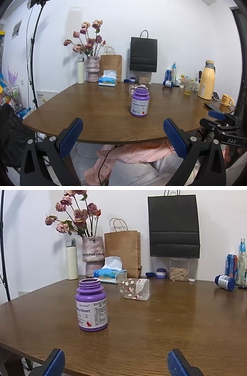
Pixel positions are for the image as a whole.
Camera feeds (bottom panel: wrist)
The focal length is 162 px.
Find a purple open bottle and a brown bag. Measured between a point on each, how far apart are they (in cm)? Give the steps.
Purple open bottle: pixel (92, 308), depth ≈ 30.3 cm
Brown bag: pixel (122, 251), depth ≈ 86.6 cm
Difference across the image ≈ 31.8 cm
Depth difference = 86.6 − 30.3 = 56.3 cm
Total distance = √(difference across the image² + depth difference²) = √(31.8² + 56.3²) = 64.7 cm
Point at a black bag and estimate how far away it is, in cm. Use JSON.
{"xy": [173, 226], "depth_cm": 67.0}
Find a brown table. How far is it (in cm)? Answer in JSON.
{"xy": [185, 328], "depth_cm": 32.2}
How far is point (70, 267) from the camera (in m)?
0.869
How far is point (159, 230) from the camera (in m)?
0.711
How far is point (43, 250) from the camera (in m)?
1.123
